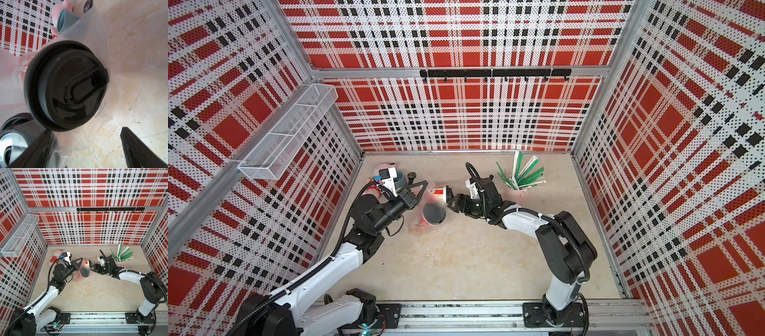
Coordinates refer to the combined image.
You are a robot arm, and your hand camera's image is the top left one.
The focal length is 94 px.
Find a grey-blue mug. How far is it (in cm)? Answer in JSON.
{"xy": [65, 22], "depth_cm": 30.4}
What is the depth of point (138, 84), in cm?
18.0
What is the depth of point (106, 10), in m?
0.260
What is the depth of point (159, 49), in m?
0.157
